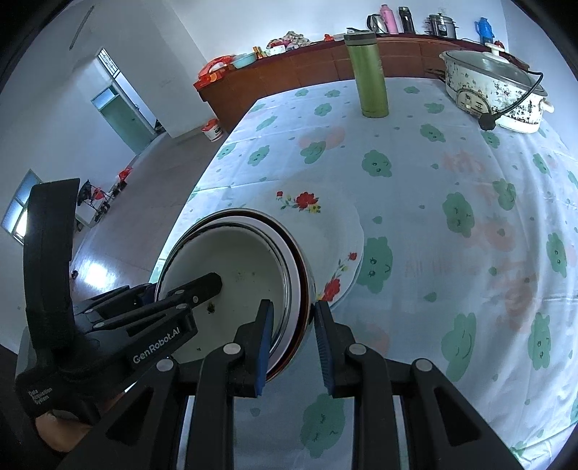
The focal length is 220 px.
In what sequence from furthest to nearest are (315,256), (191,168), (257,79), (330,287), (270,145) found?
(191,168)
(257,79)
(270,145)
(315,256)
(330,287)

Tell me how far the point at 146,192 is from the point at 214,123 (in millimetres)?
1449

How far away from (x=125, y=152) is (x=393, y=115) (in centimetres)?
614.7

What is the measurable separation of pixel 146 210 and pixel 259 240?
9.861ft

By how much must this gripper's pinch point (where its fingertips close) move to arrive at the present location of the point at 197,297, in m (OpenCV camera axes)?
(-0.071, 0.000, 0.023)

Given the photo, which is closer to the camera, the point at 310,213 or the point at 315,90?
the point at 310,213

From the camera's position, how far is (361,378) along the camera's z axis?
0.206 feet

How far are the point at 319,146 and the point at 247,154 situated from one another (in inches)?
6.59

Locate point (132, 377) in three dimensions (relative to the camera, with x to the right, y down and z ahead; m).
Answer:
(-0.075, 0.061, 0.071)

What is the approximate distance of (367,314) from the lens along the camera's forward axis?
0.21 m

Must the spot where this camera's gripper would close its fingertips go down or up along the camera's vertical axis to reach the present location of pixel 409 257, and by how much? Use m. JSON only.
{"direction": "up", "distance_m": 0.027}

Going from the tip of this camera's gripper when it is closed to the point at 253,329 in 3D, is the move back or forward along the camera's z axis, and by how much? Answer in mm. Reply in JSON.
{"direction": "back", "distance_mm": 36}

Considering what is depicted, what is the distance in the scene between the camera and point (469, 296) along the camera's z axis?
17.4 cm

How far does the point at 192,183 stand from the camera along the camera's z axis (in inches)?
88.28

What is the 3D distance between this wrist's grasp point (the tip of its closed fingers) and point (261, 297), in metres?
0.05

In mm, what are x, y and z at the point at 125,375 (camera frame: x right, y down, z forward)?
(-76, 57, 67)

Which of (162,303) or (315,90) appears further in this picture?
(315,90)

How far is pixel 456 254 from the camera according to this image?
201mm

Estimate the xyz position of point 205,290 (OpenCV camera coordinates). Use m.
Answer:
(-0.066, 0.032, 0.160)

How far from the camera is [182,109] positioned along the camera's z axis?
8.959ft

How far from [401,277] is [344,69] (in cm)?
220.8

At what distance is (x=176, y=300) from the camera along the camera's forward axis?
0.12 meters

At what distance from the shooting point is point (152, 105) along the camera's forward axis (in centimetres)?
268.0

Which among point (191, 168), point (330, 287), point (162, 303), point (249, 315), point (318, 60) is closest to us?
point (162, 303)

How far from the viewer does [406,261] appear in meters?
0.22

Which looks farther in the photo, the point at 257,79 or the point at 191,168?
the point at 191,168

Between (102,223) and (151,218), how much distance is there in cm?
223.7
